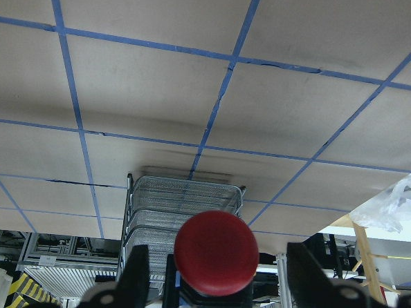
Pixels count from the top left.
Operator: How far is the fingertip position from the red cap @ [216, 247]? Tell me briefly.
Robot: The gap between the jaw tips and the red cap @ [216, 247] is about 3.3 cm.
